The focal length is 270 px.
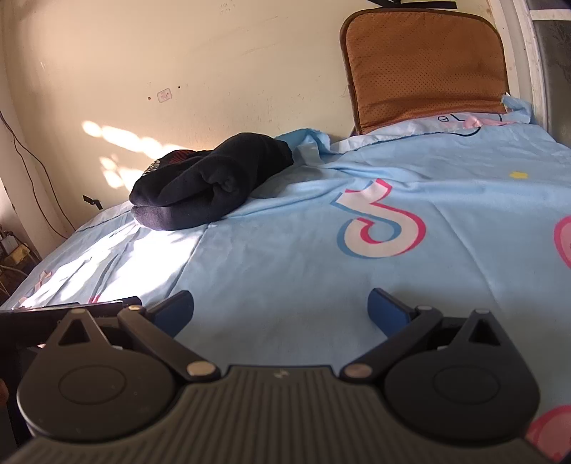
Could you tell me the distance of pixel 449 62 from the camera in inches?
13.33

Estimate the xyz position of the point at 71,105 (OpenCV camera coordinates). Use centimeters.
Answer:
(-54.4, -32.3, 46.3)

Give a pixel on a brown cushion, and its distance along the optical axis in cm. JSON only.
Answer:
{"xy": [425, 68], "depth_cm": 35.5}

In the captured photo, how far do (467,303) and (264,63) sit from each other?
1.531 feet

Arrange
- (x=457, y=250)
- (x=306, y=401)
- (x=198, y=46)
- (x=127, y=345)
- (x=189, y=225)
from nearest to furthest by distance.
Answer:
(x=306, y=401) → (x=127, y=345) → (x=457, y=250) → (x=189, y=225) → (x=198, y=46)

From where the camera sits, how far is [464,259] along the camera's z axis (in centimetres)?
15.4

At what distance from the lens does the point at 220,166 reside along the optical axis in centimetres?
28.7

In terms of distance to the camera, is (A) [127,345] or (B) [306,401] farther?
(A) [127,345]

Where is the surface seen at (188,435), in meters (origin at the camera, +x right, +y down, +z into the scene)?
(-0.017, 0.037, 0.036)

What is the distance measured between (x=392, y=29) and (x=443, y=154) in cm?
23.9

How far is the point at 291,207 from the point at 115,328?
232 mm

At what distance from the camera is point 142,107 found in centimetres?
46.7

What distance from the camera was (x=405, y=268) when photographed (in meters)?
0.17

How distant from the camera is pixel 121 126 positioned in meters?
0.49

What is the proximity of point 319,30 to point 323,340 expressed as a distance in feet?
1.54

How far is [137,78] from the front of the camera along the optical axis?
433mm

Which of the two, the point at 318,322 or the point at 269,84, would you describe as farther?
the point at 269,84

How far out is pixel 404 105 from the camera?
39.9cm
